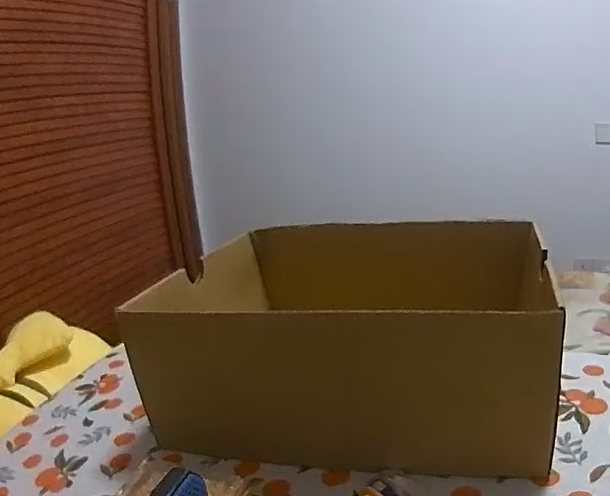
From the lens, the surface at (573, 67) is about 6 ft away.
From the lens, the surface at (11, 181) is about 3 ft away.
From the lens, the surface at (506, 41) is about 6 ft away.
From the lens, the surface at (450, 213) is about 7 ft away.
From the lens, the surface at (302, 278) is about 2 ft away.
From the lens, the surface at (388, 163) is about 7 ft away.
